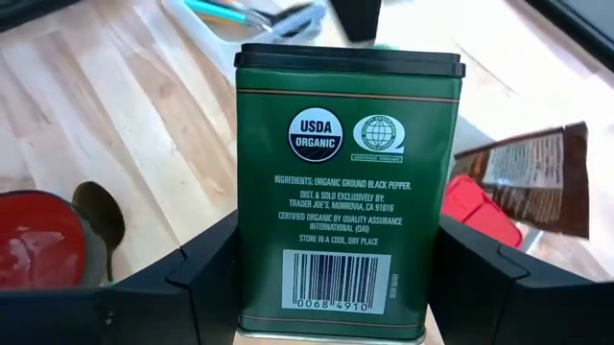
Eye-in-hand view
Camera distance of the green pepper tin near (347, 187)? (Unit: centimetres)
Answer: Somewhere near 7.8 cm.
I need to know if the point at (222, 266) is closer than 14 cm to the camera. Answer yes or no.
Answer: yes
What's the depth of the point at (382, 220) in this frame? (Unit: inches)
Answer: Looks like 3.2 in.
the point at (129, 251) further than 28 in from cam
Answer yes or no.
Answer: no
